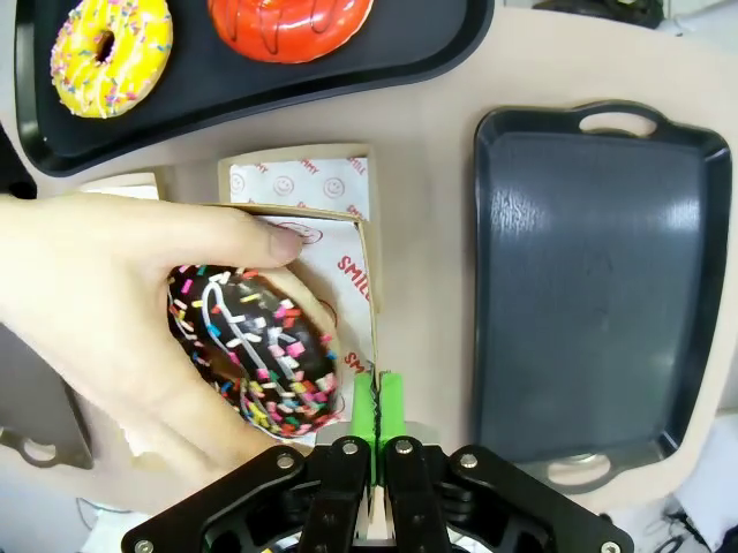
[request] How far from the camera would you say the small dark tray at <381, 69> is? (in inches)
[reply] 12.6 in
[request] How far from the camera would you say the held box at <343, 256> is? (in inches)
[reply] 5.7 in
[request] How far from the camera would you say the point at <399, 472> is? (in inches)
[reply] 3.6 in
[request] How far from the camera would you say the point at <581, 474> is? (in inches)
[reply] 16.6 in
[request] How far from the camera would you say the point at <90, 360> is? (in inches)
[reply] 4.9 in
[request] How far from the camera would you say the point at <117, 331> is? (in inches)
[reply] 4.9 in
